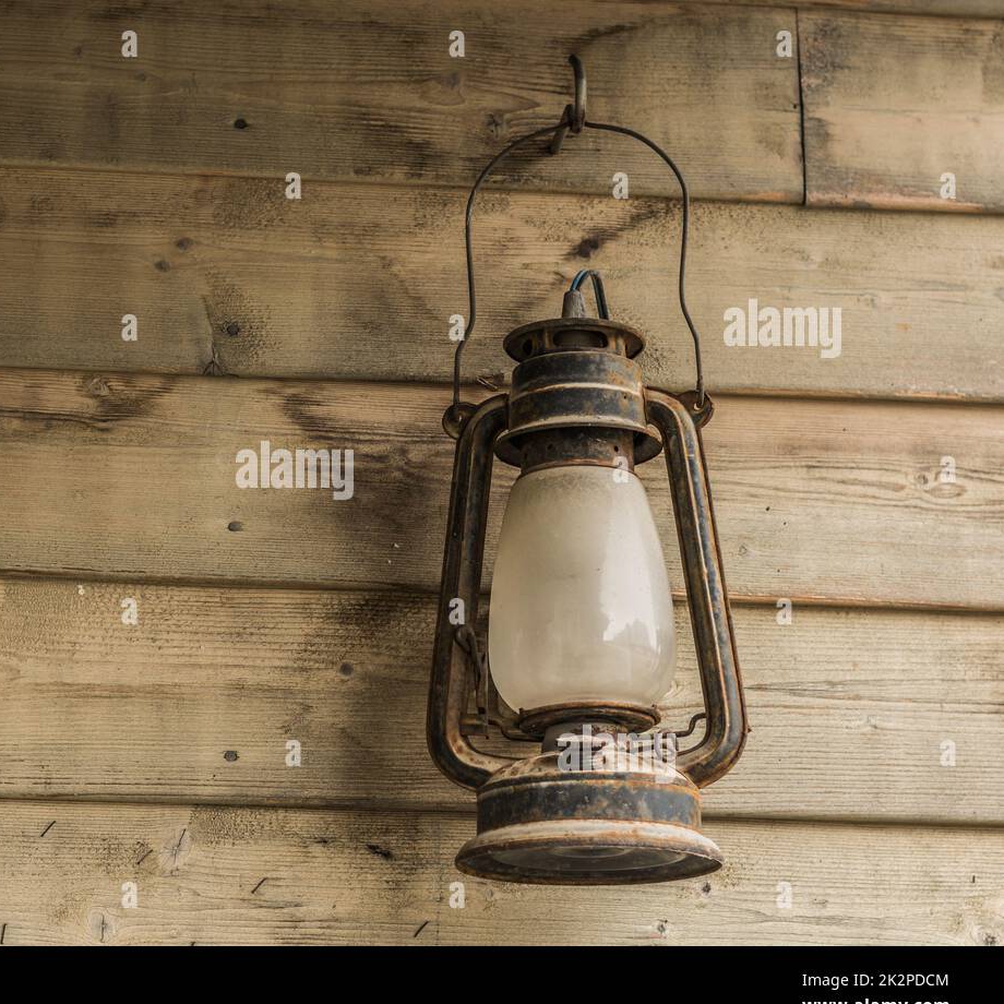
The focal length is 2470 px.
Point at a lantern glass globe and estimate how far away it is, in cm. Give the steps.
Location: (578, 593)
Edge pixels: (576, 464), (582, 700)
Apparent size = sqrt((582 - 576)^2 + (700 - 464)^2) = 236 px
Physical size ≈ 10.2 cm
Depth = focal length * physical size / apparent size = 2470 * 10.2 / 236 = 106.8 cm
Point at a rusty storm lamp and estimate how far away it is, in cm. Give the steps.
Location: (582, 602)
Edge pixels: (576, 62), (587, 881)
Apparent size = sqrt((587 - 576)^2 + (881 - 62)^2) = 819 px
Physical size ≈ 35.9 cm
Depth = focal length * physical size / apparent size = 2470 * 35.9 / 819 = 108.3 cm
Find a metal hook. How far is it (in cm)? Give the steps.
Location: (572, 109)
Edge pixels: (553, 155), (578, 56)
Apparent size = sqrt((578 - 553)^2 + (155 - 56)^2) = 102 px
Physical size ≈ 5.2 cm
Depth = focal length * physical size / apparent size = 2470 * 5.2 / 102 = 125.9 cm
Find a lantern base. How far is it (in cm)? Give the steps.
Location: (586, 825)
Edge pixels: (478, 822), (716, 845)
Apparent size = sqrt((716 - 478)^2 + (845 - 822)^2) = 239 px
Physical size ≈ 10.2 cm
Depth = focal length * physical size / apparent size = 2470 * 10.2 / 239 = 105.4 cm
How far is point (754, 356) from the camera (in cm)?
124.5
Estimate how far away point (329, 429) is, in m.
1.226
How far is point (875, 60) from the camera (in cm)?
129.5
